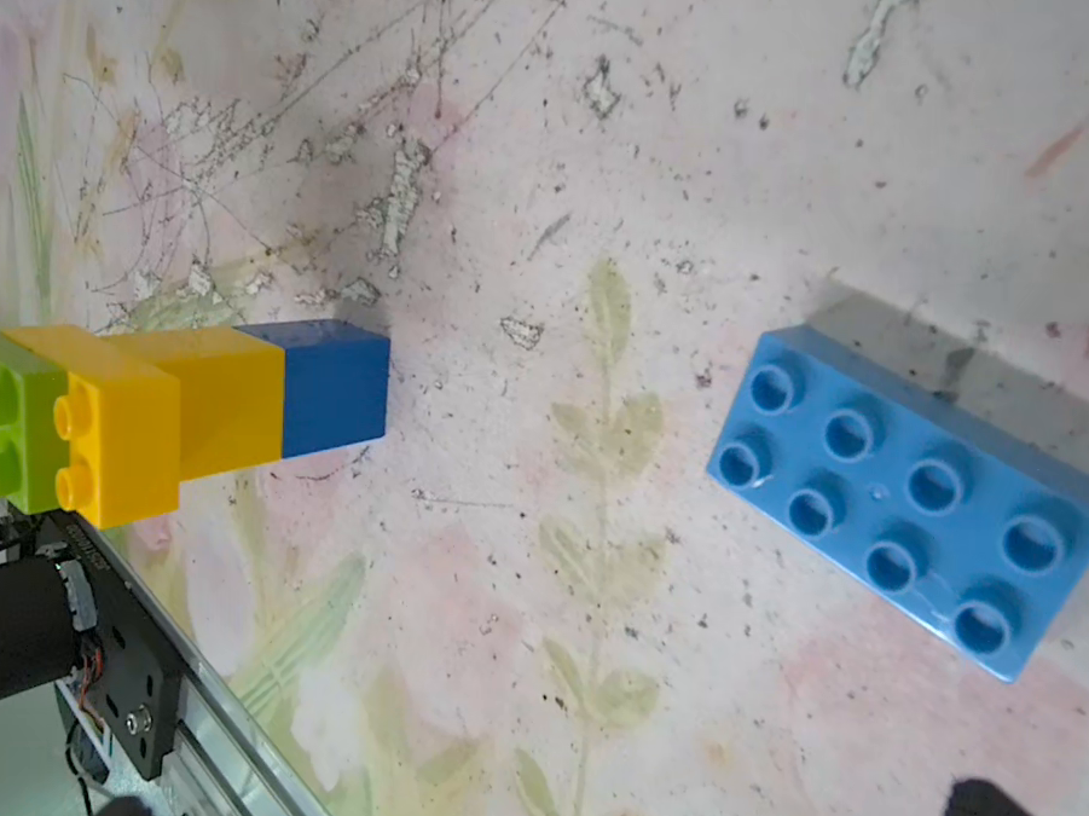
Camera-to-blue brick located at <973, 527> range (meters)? 0.138 meters
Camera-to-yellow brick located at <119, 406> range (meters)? 0.186 meters
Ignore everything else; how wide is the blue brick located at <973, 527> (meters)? 0.033 meters
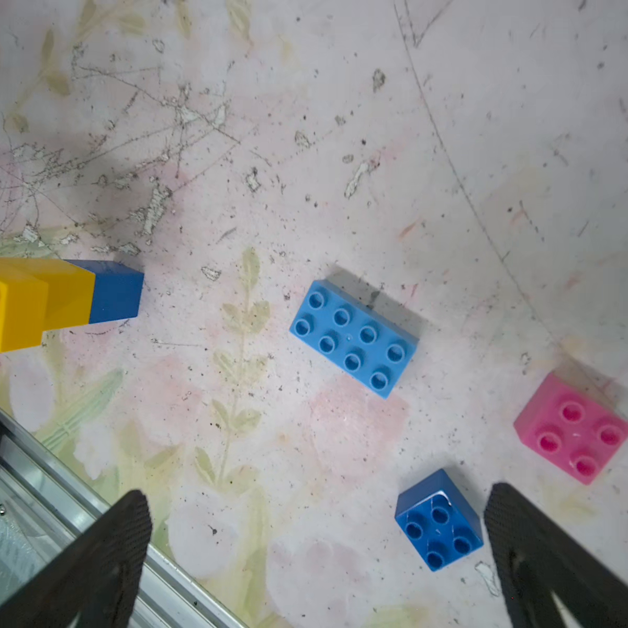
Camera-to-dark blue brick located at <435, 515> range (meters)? 0.177 meters
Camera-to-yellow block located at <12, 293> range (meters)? 0.165 meters
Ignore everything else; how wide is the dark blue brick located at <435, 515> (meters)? 0.035 meters
